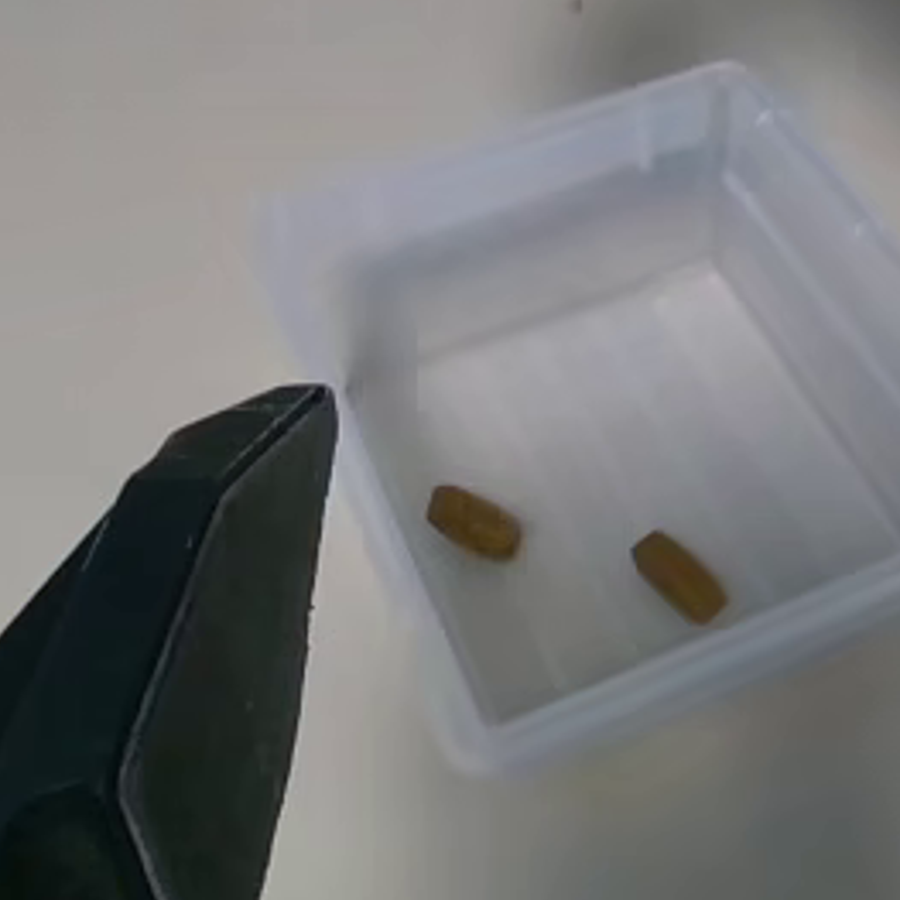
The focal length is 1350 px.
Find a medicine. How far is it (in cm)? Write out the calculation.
Position in the image: (672, 569)
Opposite edges: (643, 542), (715, 614)
Size in pixels = sqrt((715 - 643)**2 + (614 - 542)**2) = 102 px
Actual size ~ 1.9 cm
Depth = focal length * actual size / size in pixels = 1350 * 1.9 / 102 = 25.1 cm
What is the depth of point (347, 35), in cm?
37.3
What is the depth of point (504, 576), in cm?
25.1
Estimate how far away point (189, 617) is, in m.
0.089
